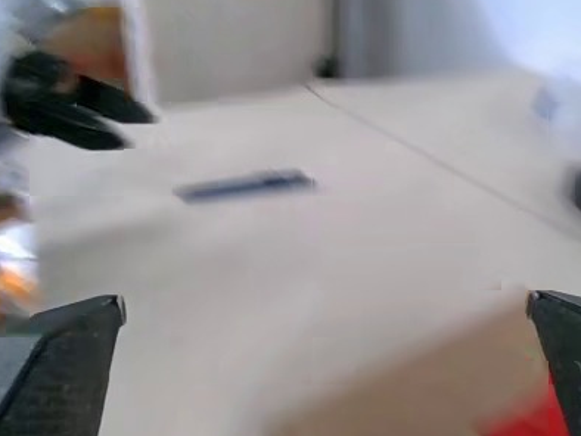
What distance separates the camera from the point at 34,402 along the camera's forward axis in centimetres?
6.8

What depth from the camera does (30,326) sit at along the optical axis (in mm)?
79

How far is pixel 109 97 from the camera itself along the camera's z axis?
18.51 inches

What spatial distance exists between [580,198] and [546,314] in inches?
17.06

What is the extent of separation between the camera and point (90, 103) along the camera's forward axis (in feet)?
1.51

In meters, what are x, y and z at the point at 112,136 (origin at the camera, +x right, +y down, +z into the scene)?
(-0.136, -0.062, 0.453)

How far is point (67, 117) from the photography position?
0.44m

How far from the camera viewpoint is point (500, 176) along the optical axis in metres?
0.55

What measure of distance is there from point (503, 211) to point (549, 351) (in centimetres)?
41.0

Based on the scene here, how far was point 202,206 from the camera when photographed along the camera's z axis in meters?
0.51

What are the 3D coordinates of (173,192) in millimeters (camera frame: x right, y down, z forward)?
(-109, -23, 546)

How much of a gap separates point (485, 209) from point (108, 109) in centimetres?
31.7

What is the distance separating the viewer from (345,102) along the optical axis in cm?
80.6

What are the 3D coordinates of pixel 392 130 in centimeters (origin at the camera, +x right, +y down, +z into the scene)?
(11.8, -10.1, 68.5)

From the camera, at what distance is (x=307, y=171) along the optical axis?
0.57 m
